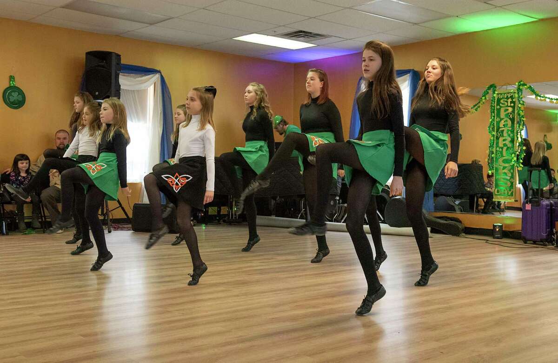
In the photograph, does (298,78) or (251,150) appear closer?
(251,150)

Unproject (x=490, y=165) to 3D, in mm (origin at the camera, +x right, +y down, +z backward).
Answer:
(2812, -210, -7969)

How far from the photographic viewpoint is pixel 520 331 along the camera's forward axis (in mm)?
2797

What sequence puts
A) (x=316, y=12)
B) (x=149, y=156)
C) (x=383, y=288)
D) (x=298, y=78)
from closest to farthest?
(x=383, y=288) → (x=316, y=12) → (x=149, y=156) → (x=298, y=78)

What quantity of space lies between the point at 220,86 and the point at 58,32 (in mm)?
2745

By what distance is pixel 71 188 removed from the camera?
439 centimetres

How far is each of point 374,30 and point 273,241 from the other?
11.5 feet

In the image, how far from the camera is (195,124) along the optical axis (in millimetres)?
3979

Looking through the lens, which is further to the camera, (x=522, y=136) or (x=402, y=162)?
(x=522, y=136)

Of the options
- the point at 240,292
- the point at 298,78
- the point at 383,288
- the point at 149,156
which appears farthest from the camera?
the point at 298,78

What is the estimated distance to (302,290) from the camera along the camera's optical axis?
3783mm

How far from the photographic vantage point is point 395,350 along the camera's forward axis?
246 centimetres

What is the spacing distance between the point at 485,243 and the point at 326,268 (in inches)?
115

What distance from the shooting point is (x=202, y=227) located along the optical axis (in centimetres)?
824

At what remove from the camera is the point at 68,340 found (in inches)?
100

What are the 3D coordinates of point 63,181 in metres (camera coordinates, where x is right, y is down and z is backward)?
(-1.55, 0.00, -4.32)

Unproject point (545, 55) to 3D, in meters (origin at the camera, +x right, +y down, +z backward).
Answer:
(3.34, -1.58, -7.52)

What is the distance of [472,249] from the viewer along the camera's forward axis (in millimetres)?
6137

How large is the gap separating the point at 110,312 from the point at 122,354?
803 mm

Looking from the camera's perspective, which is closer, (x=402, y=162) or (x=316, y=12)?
(x=402, y=162)

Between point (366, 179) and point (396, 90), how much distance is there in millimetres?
522

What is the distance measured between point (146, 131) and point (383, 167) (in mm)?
6667

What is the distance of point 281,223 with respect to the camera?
8.55m
